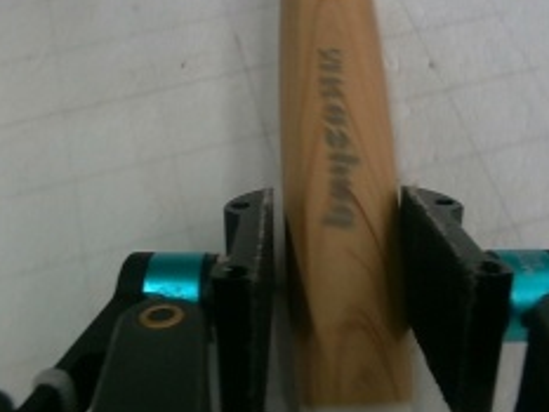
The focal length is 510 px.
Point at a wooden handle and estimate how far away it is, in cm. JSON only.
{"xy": [338, 165], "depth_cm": 8.9}
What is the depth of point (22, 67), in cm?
13.5
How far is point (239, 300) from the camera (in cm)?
6.7
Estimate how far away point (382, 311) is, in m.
0.081
